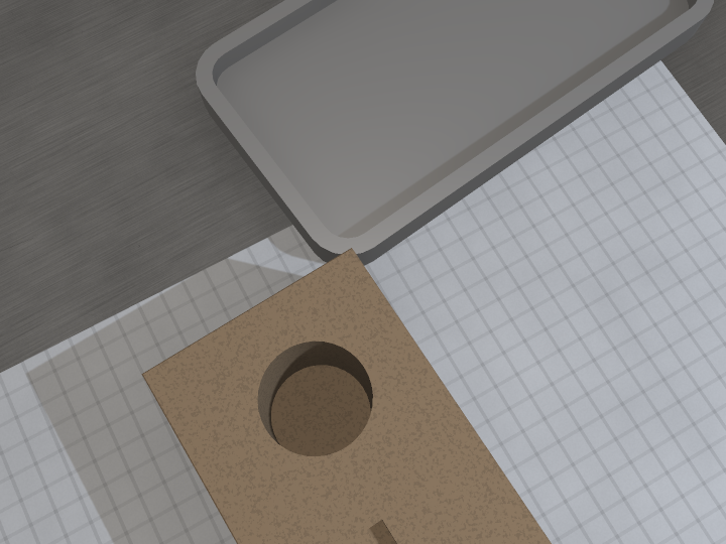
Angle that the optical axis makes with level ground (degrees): 72°
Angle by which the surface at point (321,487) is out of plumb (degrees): 90°
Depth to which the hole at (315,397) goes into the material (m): 0.046 m
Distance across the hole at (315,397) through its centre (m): 0.041 m
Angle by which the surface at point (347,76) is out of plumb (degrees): 90°
